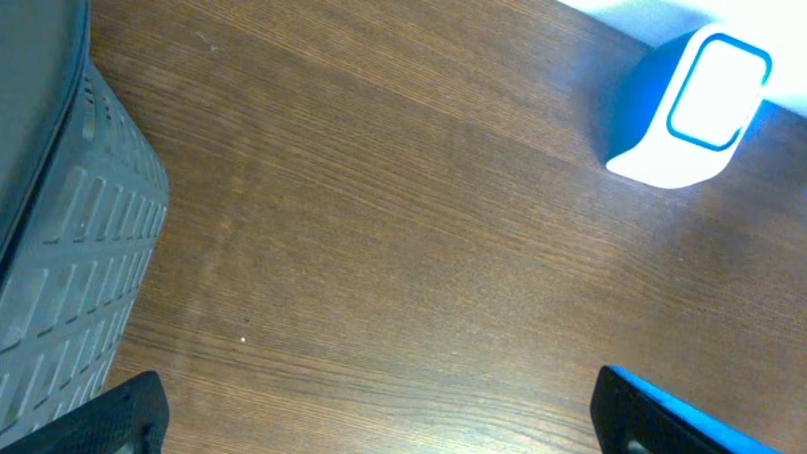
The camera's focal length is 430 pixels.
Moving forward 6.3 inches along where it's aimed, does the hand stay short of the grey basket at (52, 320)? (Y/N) N
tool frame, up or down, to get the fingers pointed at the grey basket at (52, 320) down
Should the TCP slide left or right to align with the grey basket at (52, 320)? left
